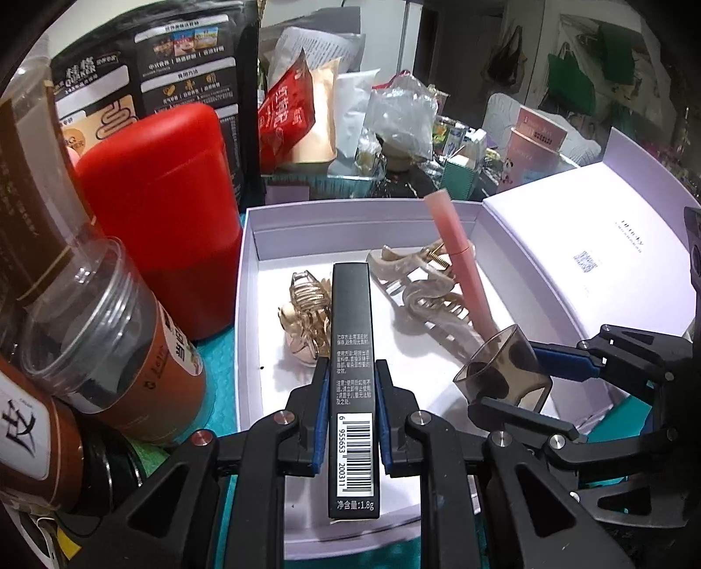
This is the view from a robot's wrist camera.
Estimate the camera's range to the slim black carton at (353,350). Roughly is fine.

11 cm

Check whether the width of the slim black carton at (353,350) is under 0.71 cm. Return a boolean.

false

